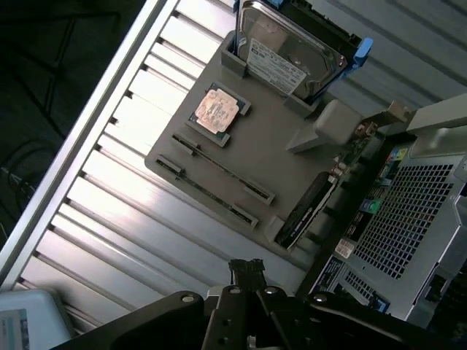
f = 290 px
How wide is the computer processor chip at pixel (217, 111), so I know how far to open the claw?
Looks like 4.3 centimeters.
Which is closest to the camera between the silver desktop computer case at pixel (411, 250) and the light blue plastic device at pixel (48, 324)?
That's the silver desktop computer case.
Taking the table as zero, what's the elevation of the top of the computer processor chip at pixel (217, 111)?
It reaches 2.3 centimeters.
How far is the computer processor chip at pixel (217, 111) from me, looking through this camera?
Roughly 34.7 centimeters.
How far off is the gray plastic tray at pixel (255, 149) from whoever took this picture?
Approximately 36.2 centimeters.
